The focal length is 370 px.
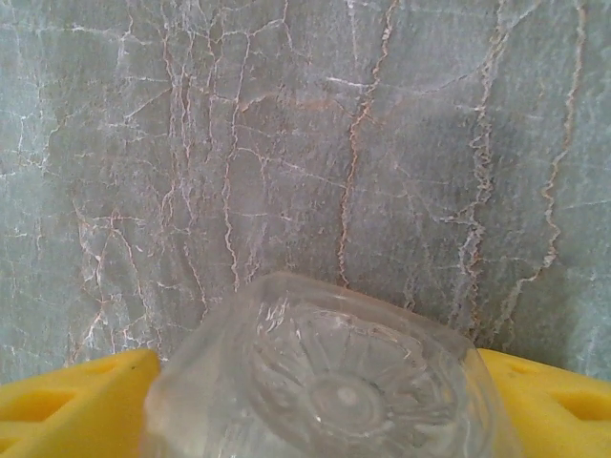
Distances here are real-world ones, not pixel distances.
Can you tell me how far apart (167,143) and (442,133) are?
0.265ft

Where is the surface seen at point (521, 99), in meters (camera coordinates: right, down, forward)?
(0.047, -0.028, 0.081)

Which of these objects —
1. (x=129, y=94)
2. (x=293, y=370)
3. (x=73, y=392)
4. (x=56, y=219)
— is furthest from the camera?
(x=56, y=219)

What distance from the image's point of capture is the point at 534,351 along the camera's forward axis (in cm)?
8.9

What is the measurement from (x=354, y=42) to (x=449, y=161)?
3.7 centimetres

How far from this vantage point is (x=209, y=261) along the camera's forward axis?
117 millimetres

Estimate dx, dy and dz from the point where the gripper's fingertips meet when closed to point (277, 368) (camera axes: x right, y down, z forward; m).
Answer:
(-0.008, 0.000, -0.002)

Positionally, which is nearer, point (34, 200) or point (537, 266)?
point (537, 266)

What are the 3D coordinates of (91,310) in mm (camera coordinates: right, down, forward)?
(-83, 32, 140)

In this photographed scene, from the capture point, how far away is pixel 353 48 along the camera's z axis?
9.2cm

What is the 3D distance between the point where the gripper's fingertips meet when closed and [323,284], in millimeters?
22

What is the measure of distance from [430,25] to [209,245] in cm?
8.5

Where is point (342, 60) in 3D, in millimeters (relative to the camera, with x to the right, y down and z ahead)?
(8, -42, 94)

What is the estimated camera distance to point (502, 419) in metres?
0.076

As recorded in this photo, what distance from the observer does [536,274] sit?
0.086 metres

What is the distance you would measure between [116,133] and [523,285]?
12.7 cm

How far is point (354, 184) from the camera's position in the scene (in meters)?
0.098

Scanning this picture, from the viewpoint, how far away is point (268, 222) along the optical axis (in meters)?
0.108

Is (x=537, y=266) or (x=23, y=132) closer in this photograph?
(x=537, y=266)

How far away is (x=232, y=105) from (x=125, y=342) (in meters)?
0.095

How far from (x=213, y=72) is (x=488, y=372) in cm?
10.4

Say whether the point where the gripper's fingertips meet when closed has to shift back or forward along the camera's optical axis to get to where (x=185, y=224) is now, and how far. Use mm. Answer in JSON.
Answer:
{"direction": "forward", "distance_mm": 25}

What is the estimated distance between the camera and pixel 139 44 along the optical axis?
114 mm

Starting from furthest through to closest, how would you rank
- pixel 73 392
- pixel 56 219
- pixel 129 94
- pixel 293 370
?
pixel 56 219 → pixel 129 94 → pixel 293 370 → pixel 73 392

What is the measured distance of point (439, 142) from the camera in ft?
0.291

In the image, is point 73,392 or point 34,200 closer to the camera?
point 73,392

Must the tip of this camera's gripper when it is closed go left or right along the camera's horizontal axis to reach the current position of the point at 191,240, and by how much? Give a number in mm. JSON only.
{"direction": "left", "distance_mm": 38}
